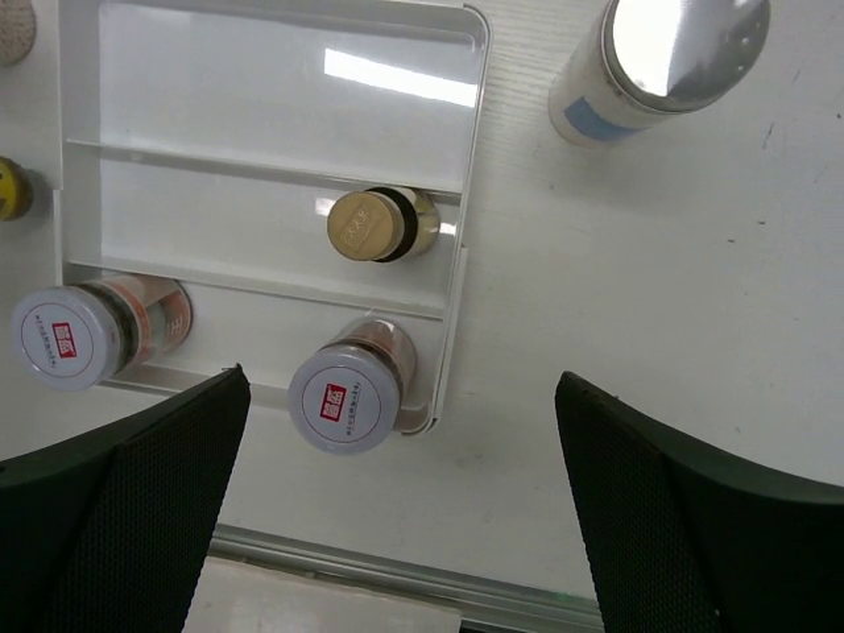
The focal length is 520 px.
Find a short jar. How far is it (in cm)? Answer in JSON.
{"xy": [77, 335], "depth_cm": 29.1}
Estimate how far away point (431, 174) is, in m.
0.35
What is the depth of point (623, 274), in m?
0.36
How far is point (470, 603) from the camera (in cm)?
43.1
